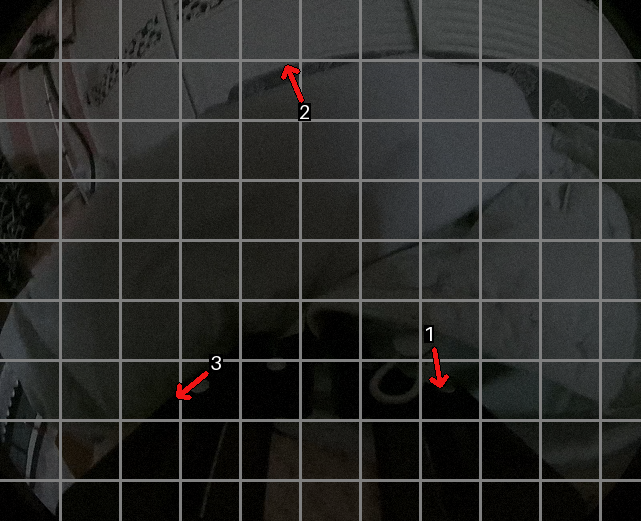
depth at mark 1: 0.07 m
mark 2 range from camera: 0.47 m
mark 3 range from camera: 0.07 m
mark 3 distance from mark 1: 0.09 m
